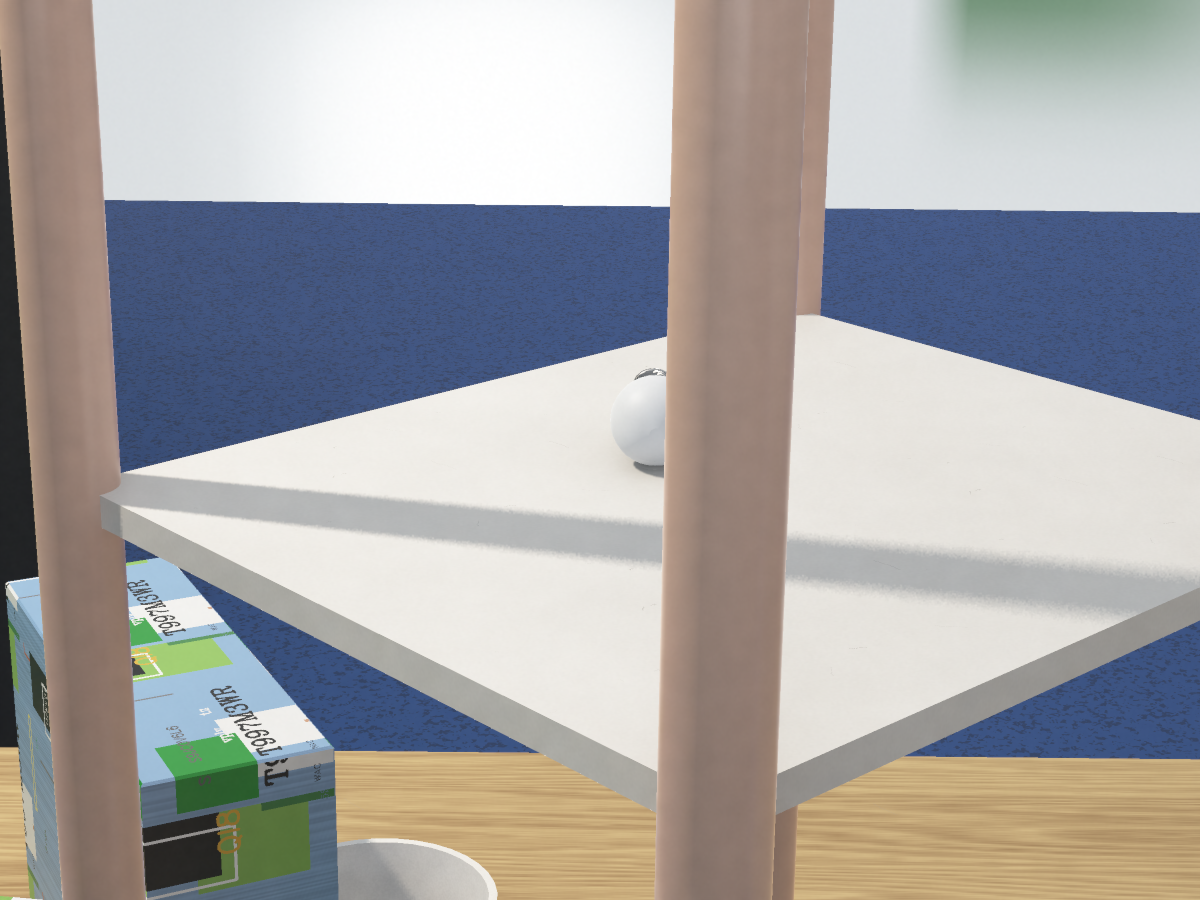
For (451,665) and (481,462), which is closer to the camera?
(451,665)

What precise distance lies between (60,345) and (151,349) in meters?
3.52

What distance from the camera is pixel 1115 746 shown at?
8.357 ft

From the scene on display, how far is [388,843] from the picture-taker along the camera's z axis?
844 mm

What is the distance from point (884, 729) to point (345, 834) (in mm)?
668

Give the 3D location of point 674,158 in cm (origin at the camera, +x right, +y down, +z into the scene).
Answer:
(1.2, -4.6, 35.5)

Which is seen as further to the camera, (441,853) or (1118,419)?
(441,853)

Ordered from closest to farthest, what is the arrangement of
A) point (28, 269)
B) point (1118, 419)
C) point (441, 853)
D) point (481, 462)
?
point (28, 269) → point (481, 462) → point (1118, 419) → point (441, 853)

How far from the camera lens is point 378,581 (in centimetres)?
48.8

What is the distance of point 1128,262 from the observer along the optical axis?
4.66 metres

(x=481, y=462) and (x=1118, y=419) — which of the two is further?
(x=1118, y=419)

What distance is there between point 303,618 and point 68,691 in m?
0.10

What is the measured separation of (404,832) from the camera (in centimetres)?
105.9

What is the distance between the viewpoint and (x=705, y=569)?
14.58 inches

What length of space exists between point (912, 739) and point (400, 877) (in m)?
0.45

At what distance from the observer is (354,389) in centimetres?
377.2

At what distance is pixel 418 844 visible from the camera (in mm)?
843

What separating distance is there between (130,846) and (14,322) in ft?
6.08

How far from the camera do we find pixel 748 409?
361 mm

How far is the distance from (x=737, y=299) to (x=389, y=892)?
53.7 centimetres

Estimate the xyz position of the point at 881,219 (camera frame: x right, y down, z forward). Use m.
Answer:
(0.618, -0.506, 4.994)

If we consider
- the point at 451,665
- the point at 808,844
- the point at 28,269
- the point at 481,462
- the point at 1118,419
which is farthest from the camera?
the point at 808,844

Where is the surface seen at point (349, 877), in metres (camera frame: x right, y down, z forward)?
(-0.093, 0.159, 0.844)
